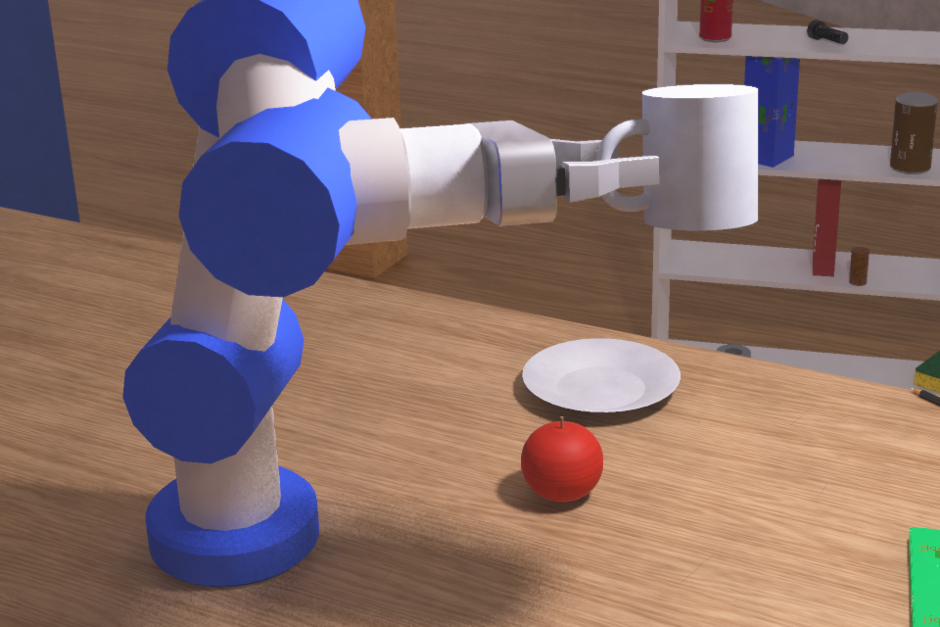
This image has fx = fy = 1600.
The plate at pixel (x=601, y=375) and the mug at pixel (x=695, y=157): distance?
Straight line: 1.6 feet.
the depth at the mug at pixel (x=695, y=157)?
Approximately 3.4 feet.
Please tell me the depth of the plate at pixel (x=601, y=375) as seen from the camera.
I'd estimate 4.9 feet.
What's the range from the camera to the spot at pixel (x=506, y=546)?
Around 4.1 feet.
